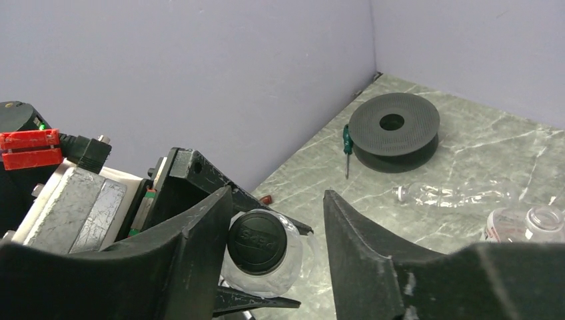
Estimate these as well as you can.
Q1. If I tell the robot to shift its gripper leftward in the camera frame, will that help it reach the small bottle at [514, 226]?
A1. no

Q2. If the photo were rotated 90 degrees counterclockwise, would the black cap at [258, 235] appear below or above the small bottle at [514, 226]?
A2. below

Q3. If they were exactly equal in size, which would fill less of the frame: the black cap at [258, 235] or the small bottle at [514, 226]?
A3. the small bottle

